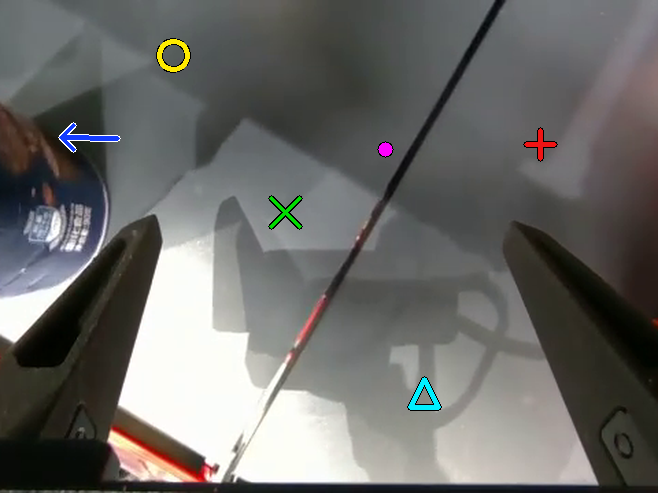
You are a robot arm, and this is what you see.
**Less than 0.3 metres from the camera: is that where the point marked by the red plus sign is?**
yes

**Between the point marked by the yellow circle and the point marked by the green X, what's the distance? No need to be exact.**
~0.08 metres

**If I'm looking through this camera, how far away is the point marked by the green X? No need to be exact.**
~0.19 metres

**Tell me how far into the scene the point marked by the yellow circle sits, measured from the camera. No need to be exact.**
~0.19 metres

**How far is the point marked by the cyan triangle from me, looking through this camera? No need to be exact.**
~0.18 metres

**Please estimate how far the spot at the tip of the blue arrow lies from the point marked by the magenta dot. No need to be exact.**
~0.13 metres

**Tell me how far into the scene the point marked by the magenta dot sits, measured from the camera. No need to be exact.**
~0.19 metres

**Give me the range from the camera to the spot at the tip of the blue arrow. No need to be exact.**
~0.17 metres

